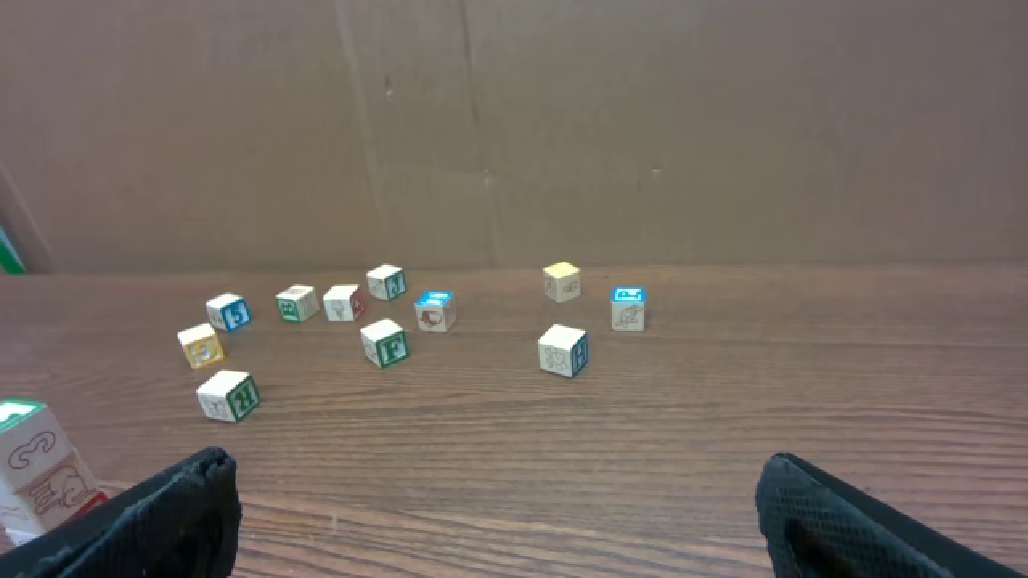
The green-faced cube seen at (x=227, y=394) is the target; the vertical direction the top cube seen at (x=562, y=278) needs to travel in the image is down.
direction to move the top cube seen at (x=562, y=278) to reach the green-faced cube seen at (x=227, y=394), left or right: left
